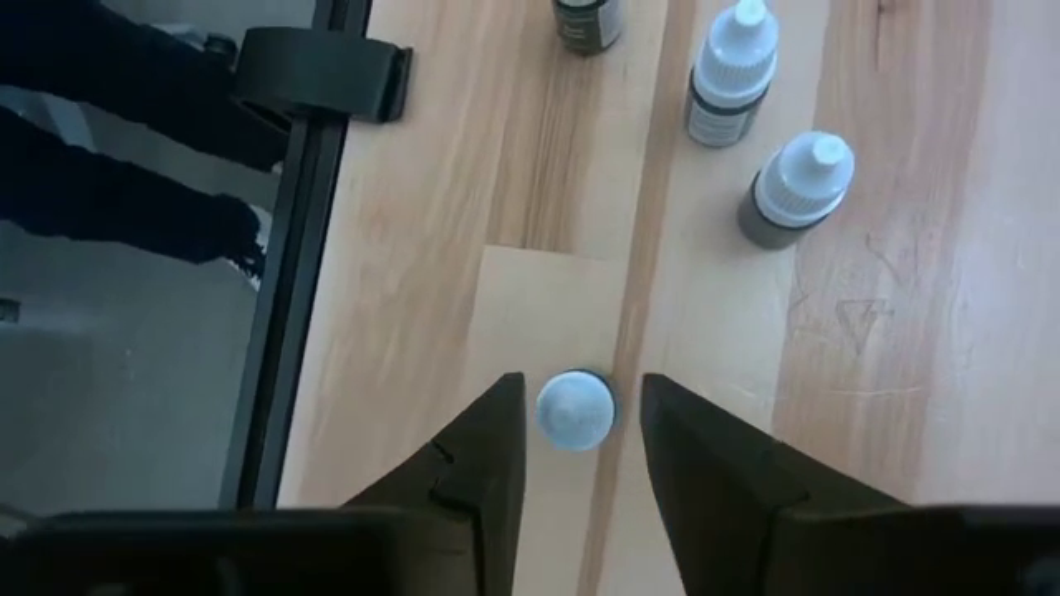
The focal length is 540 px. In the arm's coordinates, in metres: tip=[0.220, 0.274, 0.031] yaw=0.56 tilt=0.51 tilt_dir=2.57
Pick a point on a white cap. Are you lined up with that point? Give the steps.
White cap: pixel (575, 399)
Spot straight below the gripper: (588, 389)
Gap right in the image: about -0.002 m
Gap up in the image: about -0.002 m
Image right, in the arm's axes = (cos(yaw), sin(yaw)) = (cos(0.56), sin(0.56)) = (0.847, 0.531)
Image up, in the arm's axes = (-sin(yaw), cos(yaw)) = (-0.531, 0.847)
Move = gap right * image right + gap up * image up = -0.002 * (0.847, 0.531) + (-0.002) * (-0.531, 0.847) = (-0.001, -0.003) m
Goal = tip + move = (0.220, 0.274) + (-0.001, -0.003) = (0.219, 0.271) m
Length of the move = sqrt((-0.001)^2 + (-0.003)^2) = 0.003 m
Lined up (within 0.02 m)? 0.003 < 0.02, so yes
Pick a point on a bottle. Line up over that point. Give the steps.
Bottle: pixel (734, 67)
Spot straight below the gripper: (588, 389)
Gap right in the image: about 0.033 m
Gap up in the image: about 0.069 m
Image right, in the arm's axes = (cos(yaw), sin(yaw)) = (cos(0.56), sin(0.56)) = (0.847, 0.531)
Image up, in the arm's axes = (-sin(yaw), cos(yaw)) = (-0.531, 0.847)
Move = gap right * image right + gap up * image up = 0.033 * (0.847, 0.531) + 0.069 * (-0.531, 0.847) = (-0.009, 0.076) m
Goal = tip + move = (0.220, 0.274) + (-0.009, 0.076) = (0.211, 0.350) m
Length of the move = sqrt((-0.009)^2 + 0.076^2) = 0.077 m
Lined up already (within 0.02 m)? 0.077 >= 0.02, so no
